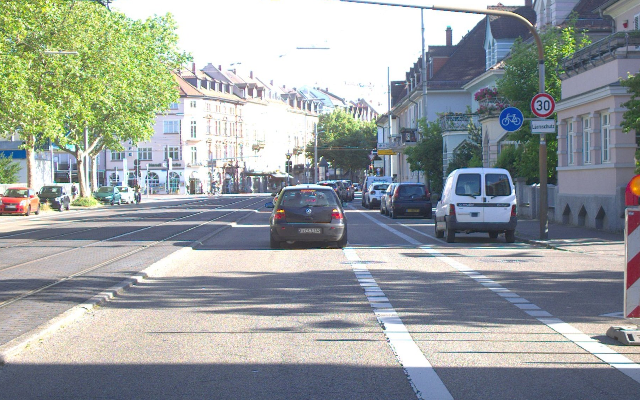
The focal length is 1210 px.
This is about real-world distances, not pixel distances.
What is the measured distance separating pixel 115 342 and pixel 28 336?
2.60ft

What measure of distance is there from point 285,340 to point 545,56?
3634 cm

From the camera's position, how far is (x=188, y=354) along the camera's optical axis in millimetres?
10666

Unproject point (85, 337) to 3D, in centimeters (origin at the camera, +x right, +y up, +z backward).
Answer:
(-227, -132, -1168)

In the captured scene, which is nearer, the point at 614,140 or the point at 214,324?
the point at 214,324

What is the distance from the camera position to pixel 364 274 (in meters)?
19.1

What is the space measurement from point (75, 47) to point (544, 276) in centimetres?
5570

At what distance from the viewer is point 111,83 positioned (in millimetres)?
73559

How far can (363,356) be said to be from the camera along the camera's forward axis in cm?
1042

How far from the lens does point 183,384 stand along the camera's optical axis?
902 centimetres

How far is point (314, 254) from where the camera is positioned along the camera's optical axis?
79.5 ft

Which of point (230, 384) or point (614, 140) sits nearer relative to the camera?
point (230, 384)

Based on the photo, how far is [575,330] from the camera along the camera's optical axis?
12.4 metres

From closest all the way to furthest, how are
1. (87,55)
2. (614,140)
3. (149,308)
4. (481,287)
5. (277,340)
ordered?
(277,340) < (149,308) < (481,287) < (614,140) < (87,55)

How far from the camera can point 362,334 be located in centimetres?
1194

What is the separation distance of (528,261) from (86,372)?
14.1 metres

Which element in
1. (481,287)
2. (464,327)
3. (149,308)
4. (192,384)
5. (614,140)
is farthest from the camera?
(614,140)

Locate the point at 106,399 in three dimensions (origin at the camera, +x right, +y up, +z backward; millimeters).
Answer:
(-1485, -1376, -8424)

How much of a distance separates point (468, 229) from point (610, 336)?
666 inches

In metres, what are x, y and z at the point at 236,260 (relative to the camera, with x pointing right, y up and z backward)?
(-1.55, -1.12, -22.47)

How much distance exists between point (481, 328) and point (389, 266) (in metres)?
8.18

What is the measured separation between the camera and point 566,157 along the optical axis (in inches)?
1722

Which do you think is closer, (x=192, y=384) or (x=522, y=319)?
(x=192, y=384)
